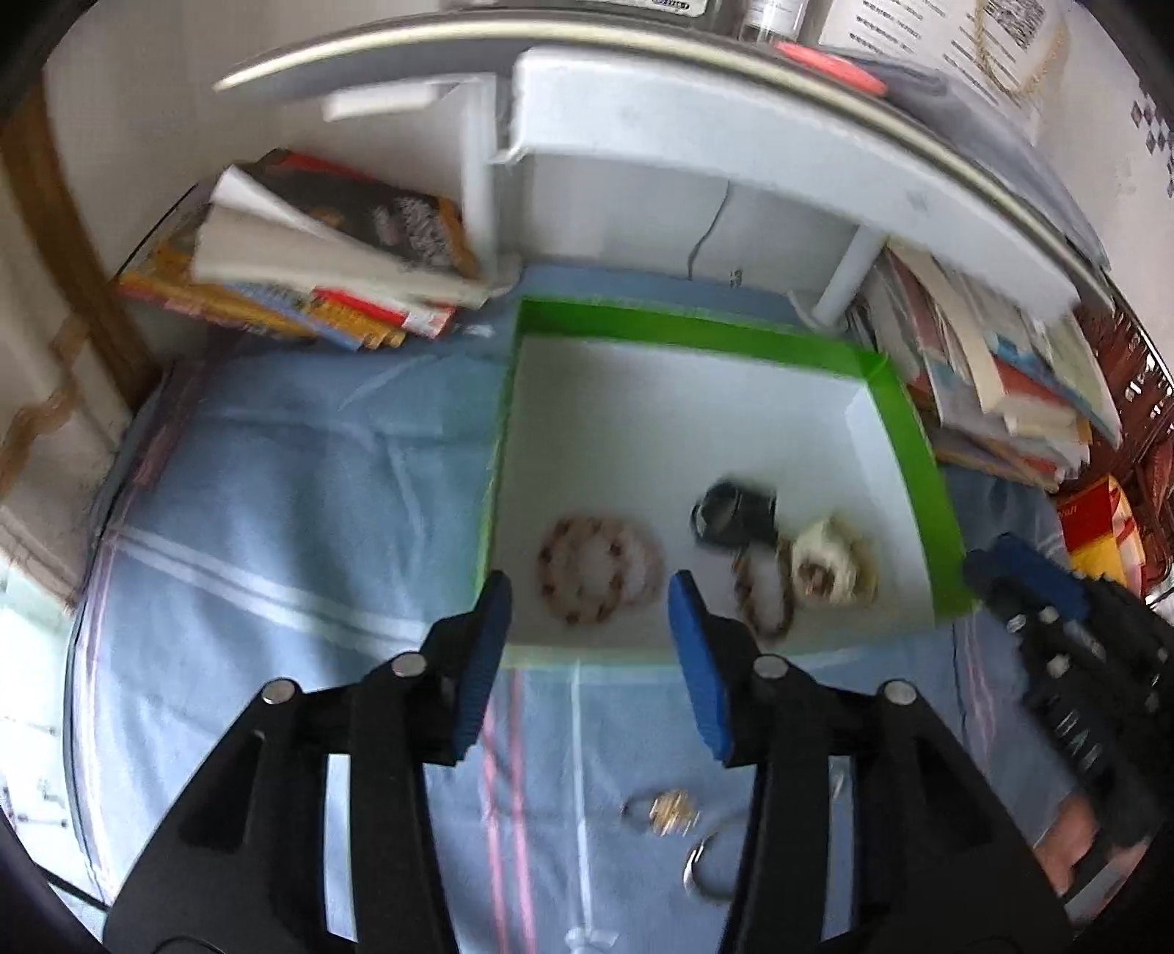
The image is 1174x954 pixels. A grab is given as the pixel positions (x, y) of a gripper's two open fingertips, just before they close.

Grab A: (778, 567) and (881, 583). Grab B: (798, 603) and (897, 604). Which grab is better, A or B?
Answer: A

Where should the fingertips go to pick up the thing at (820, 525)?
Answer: [[826, 514], [842, 626]]

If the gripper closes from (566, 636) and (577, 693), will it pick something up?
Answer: Yes

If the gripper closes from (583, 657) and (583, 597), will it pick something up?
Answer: No

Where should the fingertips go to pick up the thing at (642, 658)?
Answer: [[583, 633], [584, 696]]

